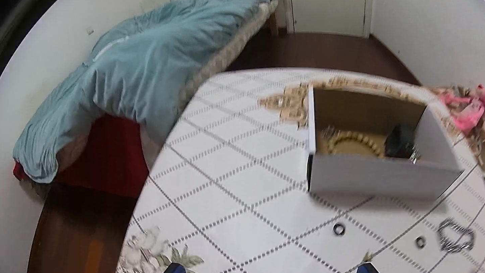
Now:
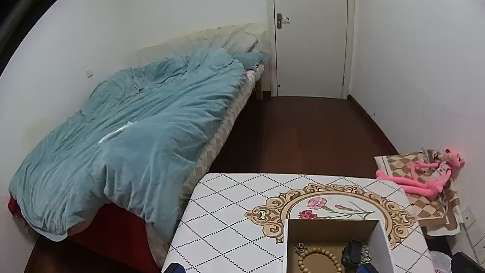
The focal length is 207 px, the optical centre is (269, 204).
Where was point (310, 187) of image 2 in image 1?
[336, 80]
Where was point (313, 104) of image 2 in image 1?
[333, 40]
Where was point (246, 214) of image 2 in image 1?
[259, 101]
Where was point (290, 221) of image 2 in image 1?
[316, 92]
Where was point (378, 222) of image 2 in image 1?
[426, 107]
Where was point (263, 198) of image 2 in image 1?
[281, 87]
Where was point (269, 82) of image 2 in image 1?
[285, 18]
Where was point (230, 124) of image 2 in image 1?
[242, 42]
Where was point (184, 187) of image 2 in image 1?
[186, 89]
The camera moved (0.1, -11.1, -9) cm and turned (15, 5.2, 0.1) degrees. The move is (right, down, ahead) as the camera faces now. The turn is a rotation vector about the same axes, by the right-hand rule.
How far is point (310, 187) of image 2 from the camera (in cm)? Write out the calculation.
In image 1: (336, 80)
Lens distortion: too large to triangulate
Estimated depth ≈ 50.9 cm
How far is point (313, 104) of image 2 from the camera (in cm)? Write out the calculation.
In image 1: (333, 40)
Lens distortion: too large to triangulate
Estimated depth ≈ 206.4 cm
